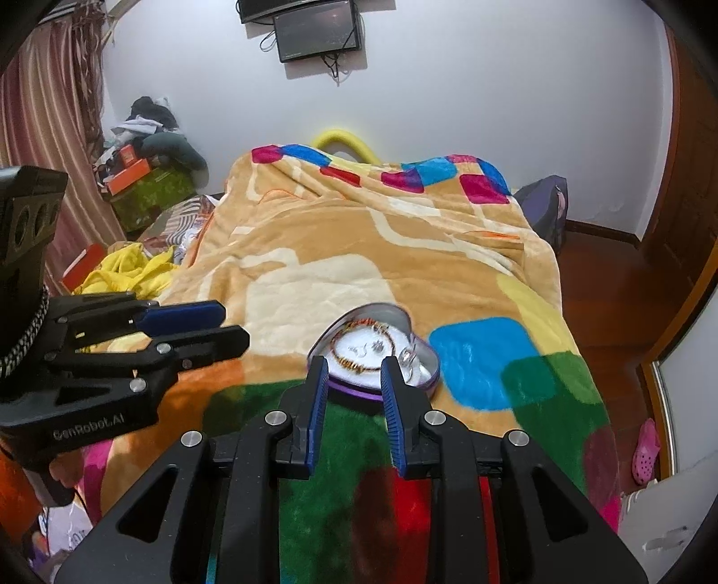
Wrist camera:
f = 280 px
- Estimate the camera's range to the point at (445,110). (Unit: centimeters) Leave out the unit.
= 105.3
- Verify: the point at (406,100) has smaller depth from the camera than the point at (230,139). True or false?
= true
- What is the depth value of the point at (507,158)? (Unit: centimeters) Leave out the unit.
= 113.7
- How far off is the point at (447,424) from whoever took this picture? (Unit: centimeters) Leave out the unit.
= 7.4
- How far is the point at (265,328) from me, looking through this camera? (Unit: centimeters) Leave out the unit.
= 28.5
- Find the depth of the point at (182,313). (Unit: centimeters) Leave out the unit.
= 14.1
